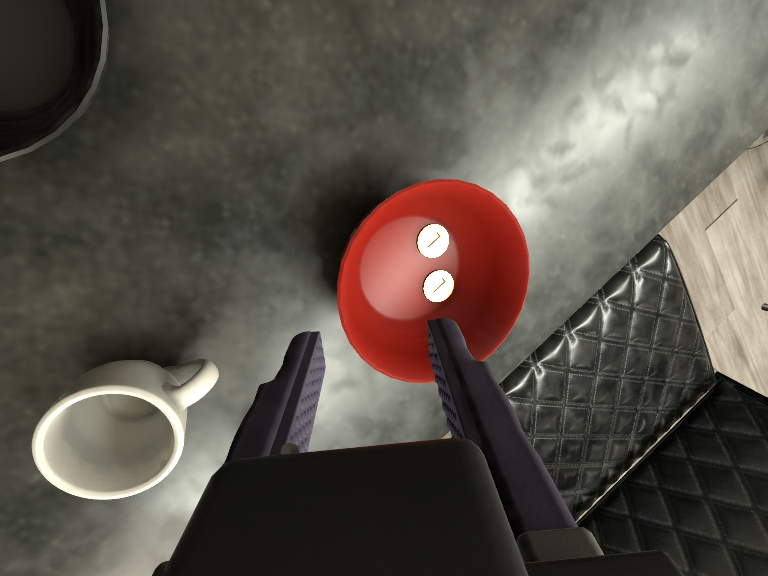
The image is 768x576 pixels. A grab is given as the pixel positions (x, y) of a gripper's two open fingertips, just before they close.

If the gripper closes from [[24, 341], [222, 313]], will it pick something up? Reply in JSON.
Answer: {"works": false, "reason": "slips"}

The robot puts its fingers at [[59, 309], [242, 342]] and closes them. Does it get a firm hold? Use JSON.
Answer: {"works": false, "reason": "slips"}

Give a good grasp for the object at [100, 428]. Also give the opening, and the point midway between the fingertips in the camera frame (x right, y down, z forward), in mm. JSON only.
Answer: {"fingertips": [[33, 406], [206, 428]], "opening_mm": 82, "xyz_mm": [-139, 70, 225]}

